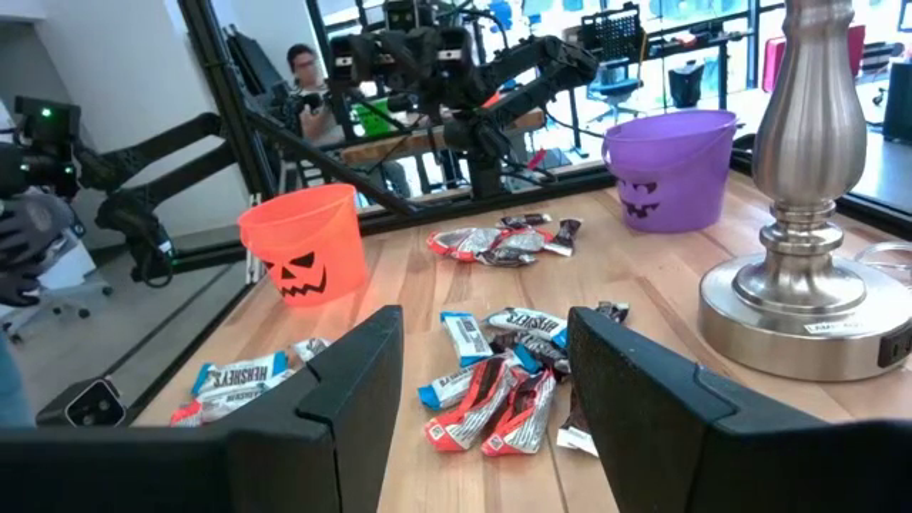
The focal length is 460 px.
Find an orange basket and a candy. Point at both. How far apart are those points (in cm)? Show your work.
Orange basket: at (299, 228), depth ≈ 51.8 cm
Candy: at (517, 435), depth ≈ 29.1 cm
Gap in the image plane ≈ 25.6 cm
Depth gap = 51.8 - 29.1 = 22.7 cm
Distance = √(gap in the image plane² + depth gap²) = √(25.6² + 22.7²) = 34.2 cm
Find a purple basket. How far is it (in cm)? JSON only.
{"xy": [666, 151], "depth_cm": 49.1}
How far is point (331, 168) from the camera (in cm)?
74.8
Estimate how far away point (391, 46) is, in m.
0.534
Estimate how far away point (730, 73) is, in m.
3.782
